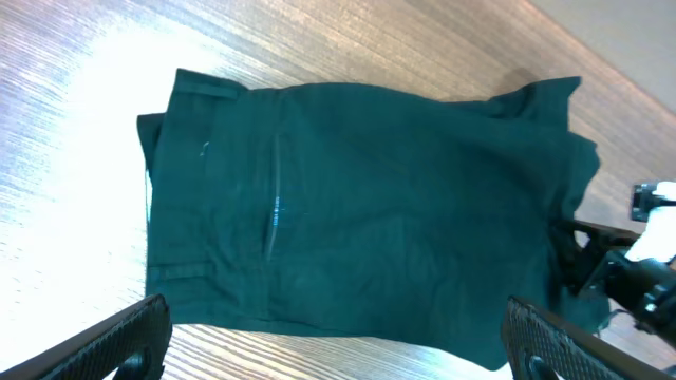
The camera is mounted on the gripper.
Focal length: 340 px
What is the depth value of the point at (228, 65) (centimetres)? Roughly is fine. I'd say 34cm.
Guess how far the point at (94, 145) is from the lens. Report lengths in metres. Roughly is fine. About 0.30m from the camera.
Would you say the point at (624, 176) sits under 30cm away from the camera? No
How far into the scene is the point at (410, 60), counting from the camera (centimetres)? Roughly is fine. The camera is 39cm from the point at (410, 60).
